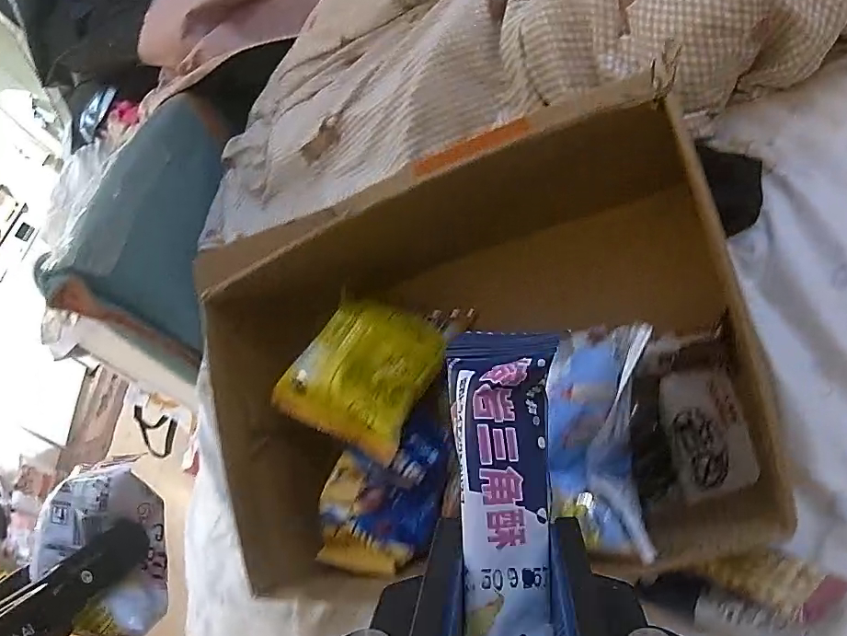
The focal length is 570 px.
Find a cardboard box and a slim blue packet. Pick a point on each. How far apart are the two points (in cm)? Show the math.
Cardboard box: pixel (578, 213), depth ~ 31.3 cm
Slim blue packet: pixel (497, 372), depth ~ 11.8 cm
Difference in the image plane ~ 10.7 cm
Depth difference = 31.3 - 11.8 = 19.5 cm
Distance = sqrt(difference in the image plane**2 + depth difference**2) = sqrt(10.7**2 + 19.5**2) = 22.2 cm
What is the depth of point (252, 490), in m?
0.307
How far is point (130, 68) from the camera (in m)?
0.738
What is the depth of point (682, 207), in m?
0.294
